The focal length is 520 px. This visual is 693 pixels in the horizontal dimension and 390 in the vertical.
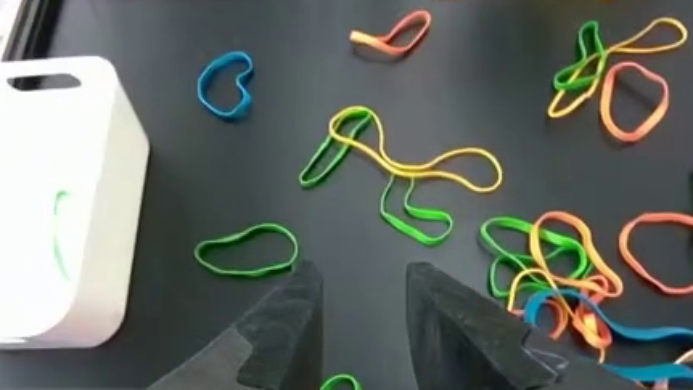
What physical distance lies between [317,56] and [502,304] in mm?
250

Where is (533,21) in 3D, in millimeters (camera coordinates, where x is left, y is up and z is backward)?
(-159, 149, -453)

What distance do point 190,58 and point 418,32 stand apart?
202mm

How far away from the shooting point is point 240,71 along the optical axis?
0.45 metres

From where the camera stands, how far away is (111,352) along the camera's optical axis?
13.73 inches

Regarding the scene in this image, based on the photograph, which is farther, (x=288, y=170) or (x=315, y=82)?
(x=315, y=82)

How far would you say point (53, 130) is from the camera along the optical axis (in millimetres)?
404

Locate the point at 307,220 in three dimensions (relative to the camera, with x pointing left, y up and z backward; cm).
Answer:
(2.9, -1.9, -38.4)

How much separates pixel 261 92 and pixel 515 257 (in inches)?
9.40

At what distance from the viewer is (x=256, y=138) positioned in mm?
416

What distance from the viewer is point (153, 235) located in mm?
385

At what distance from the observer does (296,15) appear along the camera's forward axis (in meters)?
0.47

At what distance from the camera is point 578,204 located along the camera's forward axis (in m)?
0.38

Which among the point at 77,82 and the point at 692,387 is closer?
the point at 692,387

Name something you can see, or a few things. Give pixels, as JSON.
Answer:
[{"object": "green band", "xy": [58, 233]}]

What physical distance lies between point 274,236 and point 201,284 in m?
0.06

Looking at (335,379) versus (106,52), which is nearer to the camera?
(335,379)

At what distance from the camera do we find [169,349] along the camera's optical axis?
1.142ft
